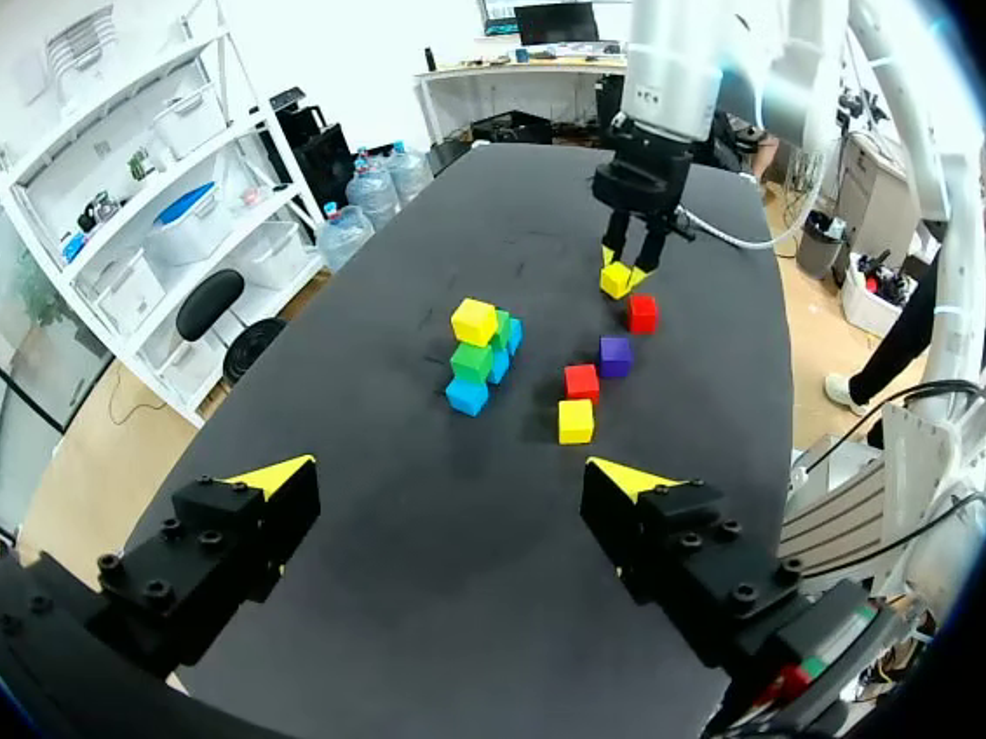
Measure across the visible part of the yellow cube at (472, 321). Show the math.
Real size ~ 4.0 cm
Opposite edges: (454, 315), (495, 329)
Size in pixels = sqrt((495 - 454)**2 + (329 - 315)**2) = 43 px
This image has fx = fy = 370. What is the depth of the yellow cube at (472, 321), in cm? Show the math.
Depth = focal length * real size / size in pixels = 370 * 4.0 / 43 = 34.4 cm
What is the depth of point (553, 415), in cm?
34.4
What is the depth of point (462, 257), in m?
0.550
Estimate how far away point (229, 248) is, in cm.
133.2
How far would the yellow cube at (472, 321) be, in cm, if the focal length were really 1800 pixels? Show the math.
Depth = focal length * real size / size in pixels = 1800 * 4.0 / 43 = 167.4 cm
